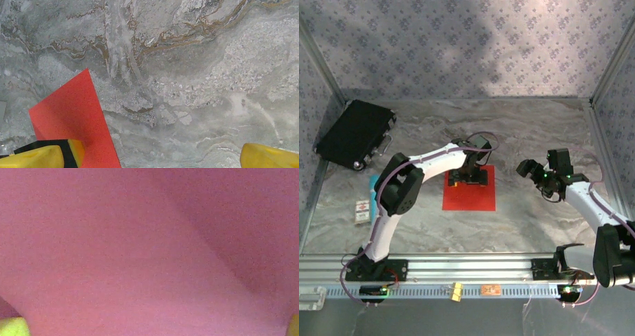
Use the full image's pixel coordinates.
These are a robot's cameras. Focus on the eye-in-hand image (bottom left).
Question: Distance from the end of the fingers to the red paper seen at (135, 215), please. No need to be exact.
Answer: I'd put it at 0.04 meters.

